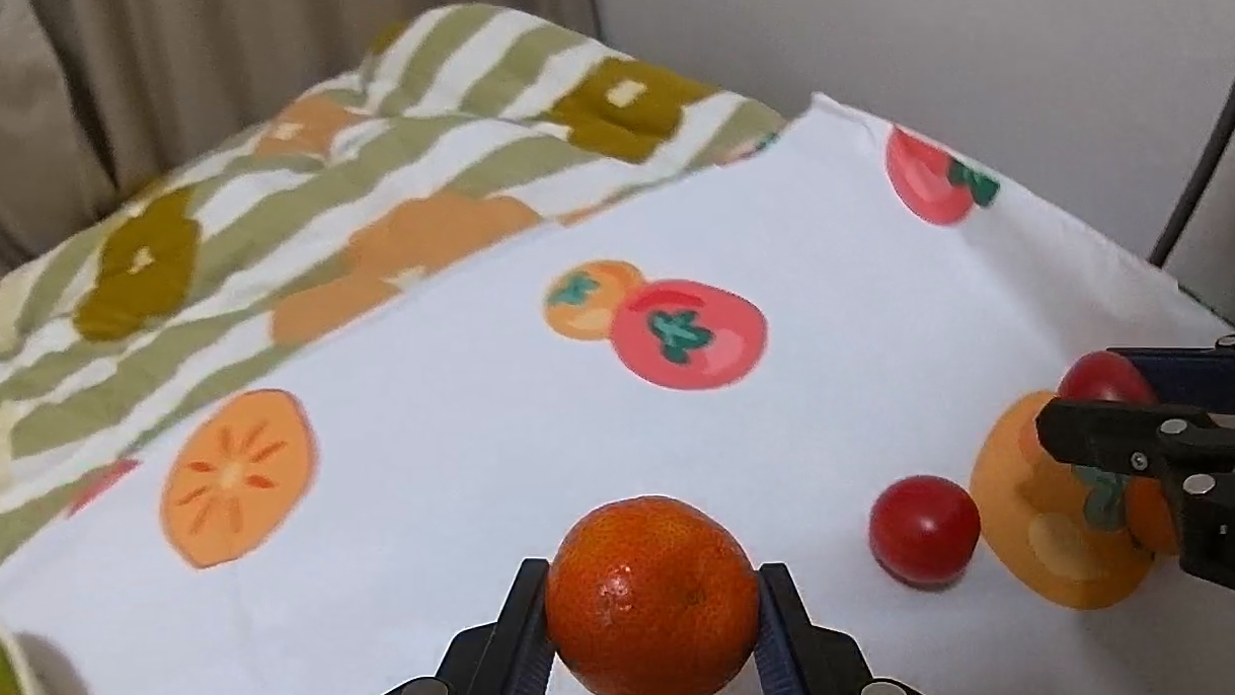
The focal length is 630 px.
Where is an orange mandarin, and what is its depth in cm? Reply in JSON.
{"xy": [650, 603], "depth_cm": 9.5}
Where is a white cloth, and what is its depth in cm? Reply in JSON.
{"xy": [458, 611], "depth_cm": 17.9}
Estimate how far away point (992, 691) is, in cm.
15.0
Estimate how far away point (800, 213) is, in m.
0.289
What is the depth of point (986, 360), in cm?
22.7
